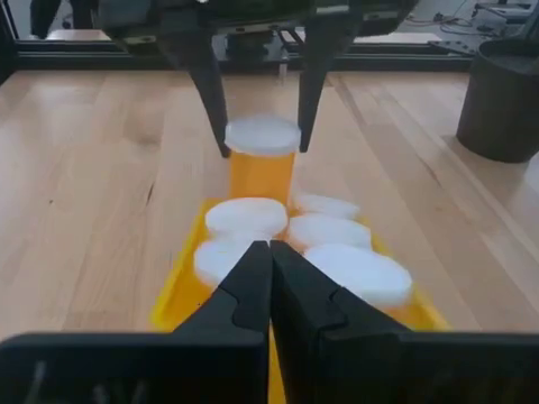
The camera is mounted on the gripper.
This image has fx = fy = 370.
Let me know whether the pill bottle at (262, 135) exceeds 2 in in width. Answer in JSON. -> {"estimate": false}
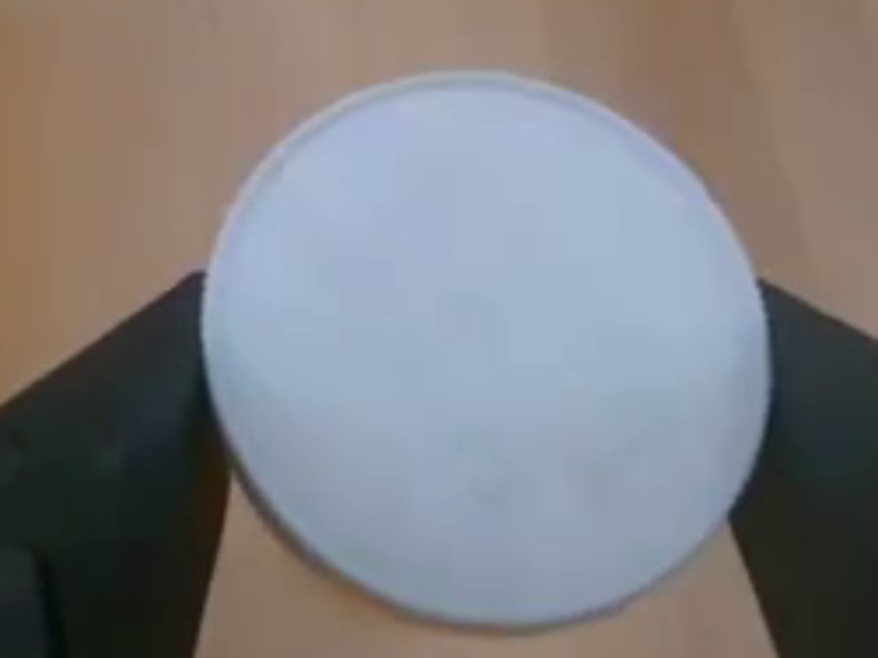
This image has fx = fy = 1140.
Let me know whether the white cap at (484, 323) exceeds 0.86 in in width. Answer in JSON. -> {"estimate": true}
